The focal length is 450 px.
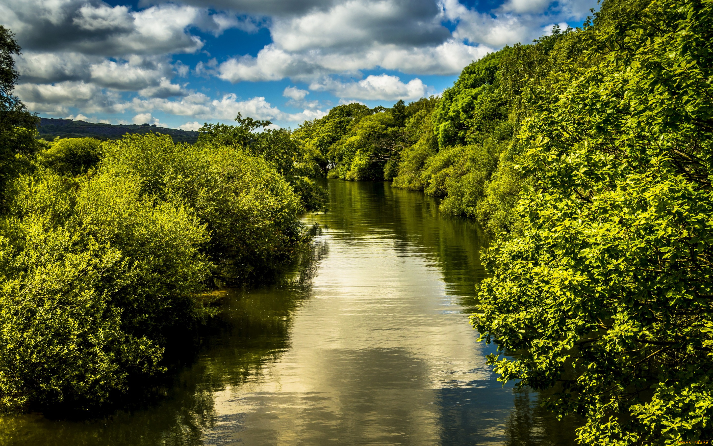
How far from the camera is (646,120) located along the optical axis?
11.4 meters

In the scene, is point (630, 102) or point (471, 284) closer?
point (630, 102)

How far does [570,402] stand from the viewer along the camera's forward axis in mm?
13375

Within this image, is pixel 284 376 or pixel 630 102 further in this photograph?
pixel 284 376

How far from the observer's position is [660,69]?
10.5m

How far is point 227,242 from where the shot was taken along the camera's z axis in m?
32.1

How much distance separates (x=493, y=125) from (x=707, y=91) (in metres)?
58.9

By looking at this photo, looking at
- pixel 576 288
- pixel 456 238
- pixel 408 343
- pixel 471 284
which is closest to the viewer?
pixel 576 288

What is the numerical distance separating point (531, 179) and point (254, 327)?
21277mm

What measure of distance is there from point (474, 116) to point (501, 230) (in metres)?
60.0

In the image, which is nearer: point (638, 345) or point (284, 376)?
point (638, 345)

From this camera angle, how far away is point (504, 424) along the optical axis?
16844 mm

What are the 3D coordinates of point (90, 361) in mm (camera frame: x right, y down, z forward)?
(-10062, 5225, 17031)

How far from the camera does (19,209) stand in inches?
836

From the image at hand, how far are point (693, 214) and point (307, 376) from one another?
16.3 metres

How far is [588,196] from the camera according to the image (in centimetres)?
1545

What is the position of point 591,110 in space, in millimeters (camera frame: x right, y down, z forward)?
(7720, -3687, 14805)

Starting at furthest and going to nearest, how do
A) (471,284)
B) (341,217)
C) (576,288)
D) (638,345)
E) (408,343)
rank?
(341,217)
(471,284)
(408,343)
(638,345)
(576,288)

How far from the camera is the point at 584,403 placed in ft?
43.1

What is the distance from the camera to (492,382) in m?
20.0

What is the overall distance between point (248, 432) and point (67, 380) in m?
7.06

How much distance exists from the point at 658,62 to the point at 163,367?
20.3 m

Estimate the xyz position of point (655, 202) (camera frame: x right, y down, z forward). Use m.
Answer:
(6.24, -0.43, 9.39)
